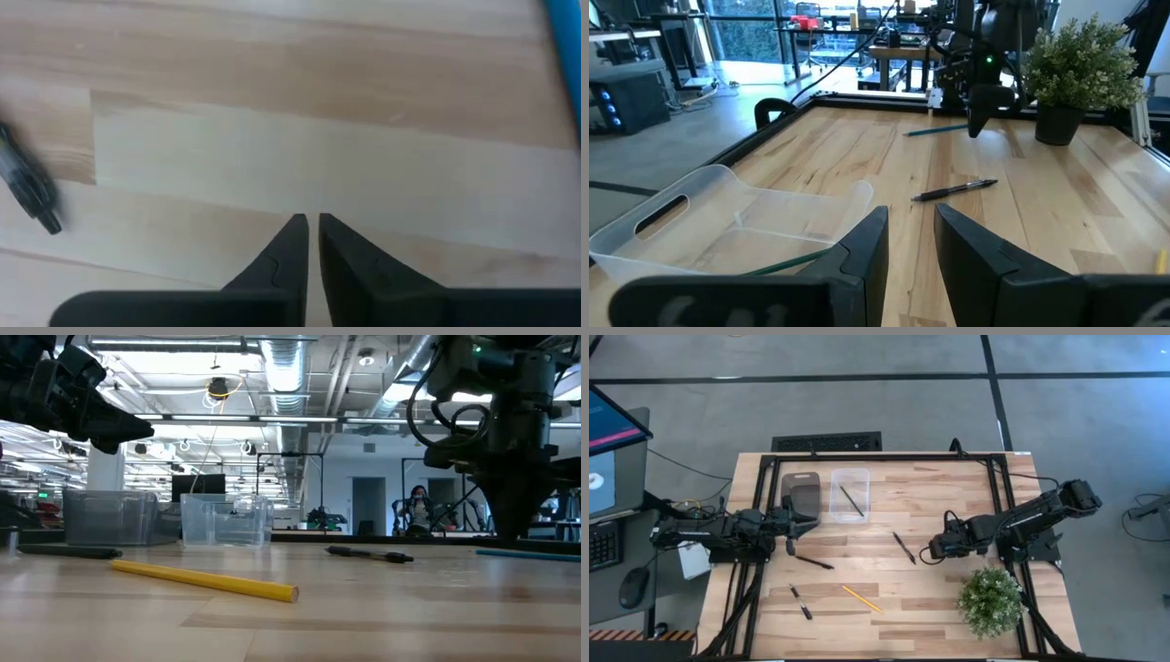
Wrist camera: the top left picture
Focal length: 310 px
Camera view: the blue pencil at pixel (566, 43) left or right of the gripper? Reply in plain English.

The lateral correction needed for the blue pencil at pixel (566, 43) is to the right.

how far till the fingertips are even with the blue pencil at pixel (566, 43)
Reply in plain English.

The forward distance from the fingertips along the gripper's pointing direction to the blue pencil at pixel (566, 43) is 1.8 centimeters.

